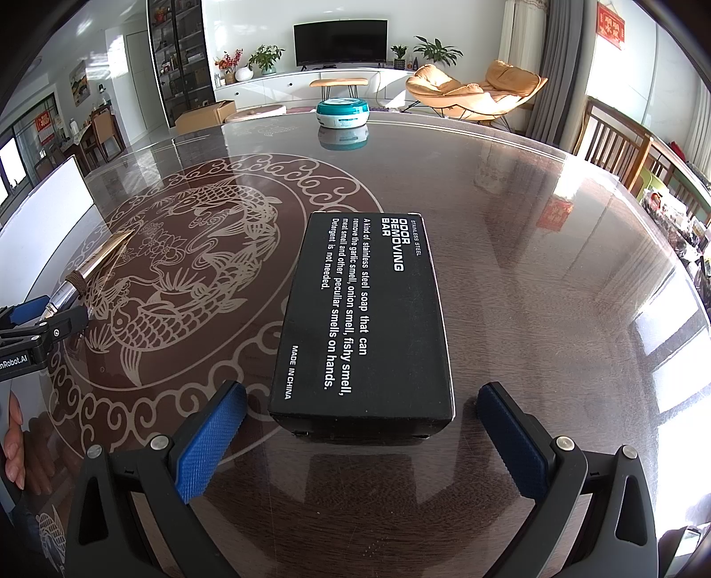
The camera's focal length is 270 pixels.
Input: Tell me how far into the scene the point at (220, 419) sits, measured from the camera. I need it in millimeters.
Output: 85mm
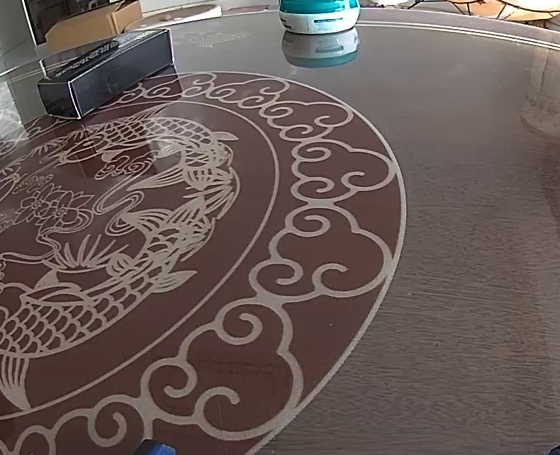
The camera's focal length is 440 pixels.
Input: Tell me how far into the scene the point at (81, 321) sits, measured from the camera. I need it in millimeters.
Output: 163mm
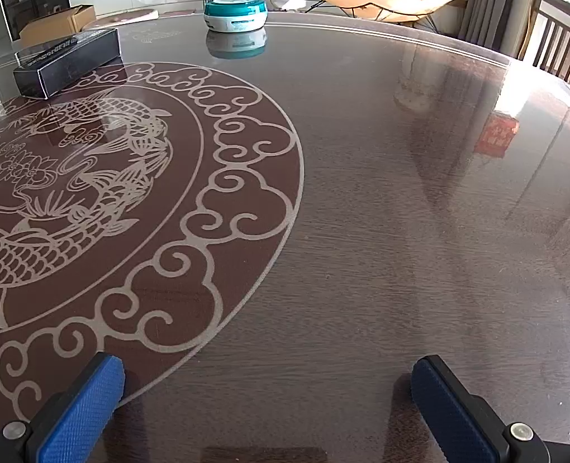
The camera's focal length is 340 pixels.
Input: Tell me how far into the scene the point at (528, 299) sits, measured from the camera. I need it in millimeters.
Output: 142mm
